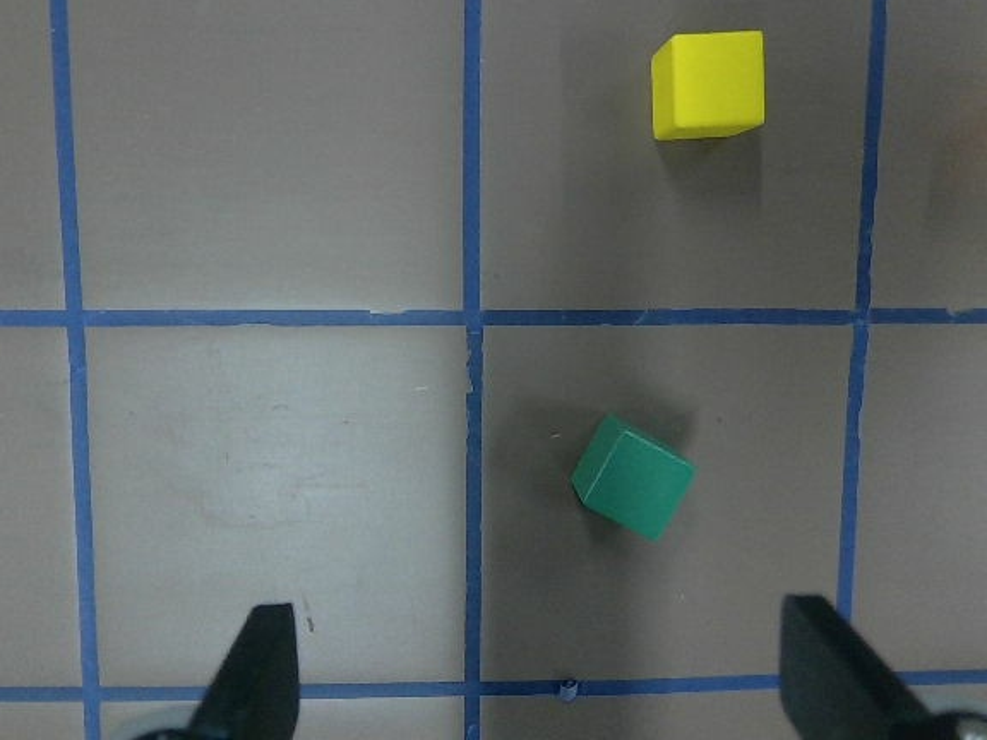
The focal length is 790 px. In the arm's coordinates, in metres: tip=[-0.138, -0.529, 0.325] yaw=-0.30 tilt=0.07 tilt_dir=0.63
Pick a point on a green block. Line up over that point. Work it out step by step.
Green block: pixel (628, 478)
Spot straight below the gripper: (472, 396)
Offset right in the picture ≈ 0.085 m
Offset up in the picture ≈ -0.043 m
Picture right, in the arm's axes = (cos(yaw), sin(yaw)) = (cos(-0.30), sin(-0.30)) = (0.955, -0.296)
Picture up, in the arm's axes = (-sin(yaw), cos(yaw)) = (0.296, 0.955)
Move = offset right × picture right + offset up × picture up = 0.085 × (0.955, -0.296) + (-0.043) × (0.296, 0.955) = (0.068, -0.066) m
New position = tip + move = (-0.138, -0.529) + (0.068, -0.066) = (-0.070, -0.595) m
Length of the move = √(0.068² + (-0.066)²) = 0.095 m
Lined up to begin with (within 0.02 m)? 0.095 ≥ 0.02, so no
